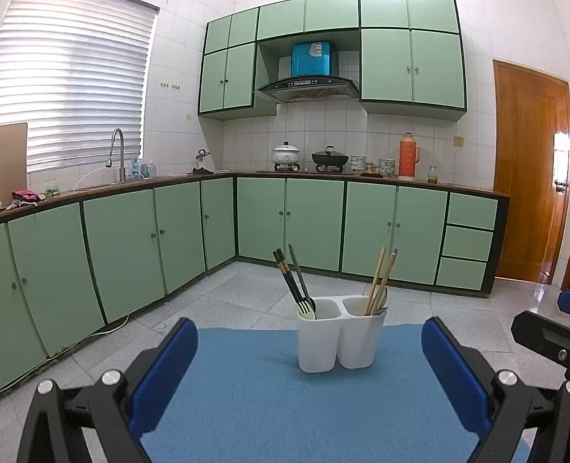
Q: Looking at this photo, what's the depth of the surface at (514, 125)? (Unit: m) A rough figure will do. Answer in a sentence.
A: The surface at (514, 125) sits about 1.6 meters away.
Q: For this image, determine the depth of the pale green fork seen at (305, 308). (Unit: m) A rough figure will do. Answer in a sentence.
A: The pale green fork seen at (305, 308) sits about 0.4 meters away.
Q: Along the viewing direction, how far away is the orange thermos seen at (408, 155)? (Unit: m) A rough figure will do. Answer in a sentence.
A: It's roughly 1.7 meters from the lens.
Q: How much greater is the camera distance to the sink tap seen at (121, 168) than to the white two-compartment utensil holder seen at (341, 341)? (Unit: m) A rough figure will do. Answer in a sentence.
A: The sink tap seen at (121, 168) sits 1.2 meters further back.
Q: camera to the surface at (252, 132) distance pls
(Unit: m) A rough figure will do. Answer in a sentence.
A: I'd estimate 2.7 meters.
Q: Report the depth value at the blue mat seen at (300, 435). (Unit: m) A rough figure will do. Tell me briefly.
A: 0.3 meters or so.
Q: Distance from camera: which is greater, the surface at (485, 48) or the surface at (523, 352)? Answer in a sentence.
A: The surface at (485, 48) sits farther back.
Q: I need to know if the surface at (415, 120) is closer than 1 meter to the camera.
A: No.
